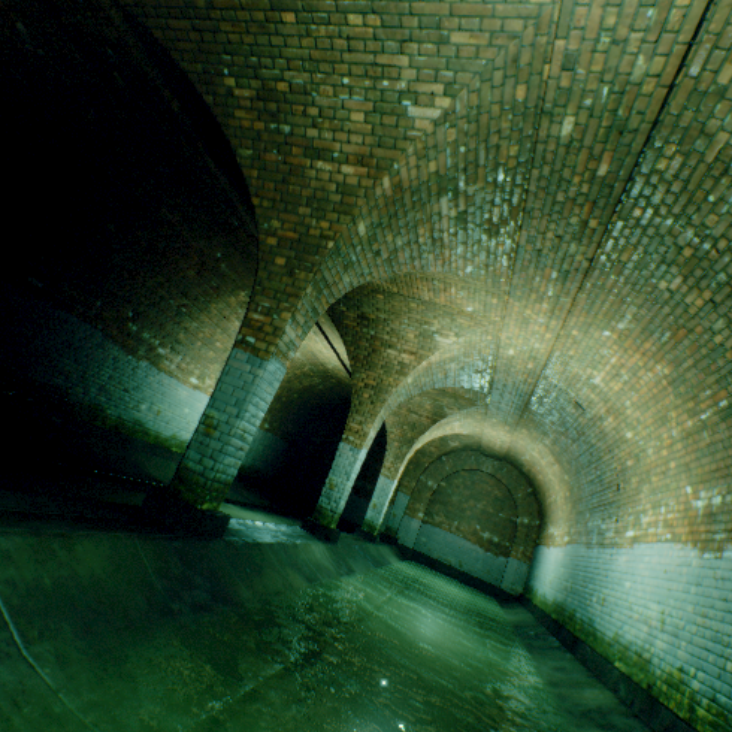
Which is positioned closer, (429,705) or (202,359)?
(429,705)

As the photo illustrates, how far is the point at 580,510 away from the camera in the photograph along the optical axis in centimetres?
1130

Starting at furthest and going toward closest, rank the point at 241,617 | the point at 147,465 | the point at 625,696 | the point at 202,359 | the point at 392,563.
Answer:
the point at 392,563 > the point at 202,359 > the point at 147,465 > the point at 625,696 > the point at 241,617

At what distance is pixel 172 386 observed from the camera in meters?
11.2

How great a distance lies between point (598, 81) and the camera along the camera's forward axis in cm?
360

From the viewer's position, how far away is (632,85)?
3.55 meters

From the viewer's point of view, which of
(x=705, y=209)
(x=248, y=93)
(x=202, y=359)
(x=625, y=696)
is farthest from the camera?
(x=202, y=359)

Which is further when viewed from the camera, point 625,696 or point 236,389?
point 625,696

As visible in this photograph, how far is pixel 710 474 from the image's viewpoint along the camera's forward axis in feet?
18.0

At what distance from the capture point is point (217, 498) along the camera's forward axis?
472 centimetres

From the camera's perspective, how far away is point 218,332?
1171 cm

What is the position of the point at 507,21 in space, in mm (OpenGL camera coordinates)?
(995, 2467, -3491)

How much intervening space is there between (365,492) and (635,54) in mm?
17497

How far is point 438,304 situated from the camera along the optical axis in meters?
8.18

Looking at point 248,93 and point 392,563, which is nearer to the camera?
point 248,93

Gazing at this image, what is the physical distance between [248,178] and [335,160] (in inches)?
41.5

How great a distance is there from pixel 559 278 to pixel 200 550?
16.6 feet

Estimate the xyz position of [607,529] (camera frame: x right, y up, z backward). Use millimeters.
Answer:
(4253, -2905, -8897)

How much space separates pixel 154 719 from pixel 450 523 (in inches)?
679

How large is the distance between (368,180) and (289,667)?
419cm

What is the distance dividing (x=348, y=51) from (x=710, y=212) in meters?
3.32

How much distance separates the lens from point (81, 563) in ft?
8.92

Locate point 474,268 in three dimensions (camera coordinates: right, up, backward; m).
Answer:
(1.41, 1.31, -6.48)
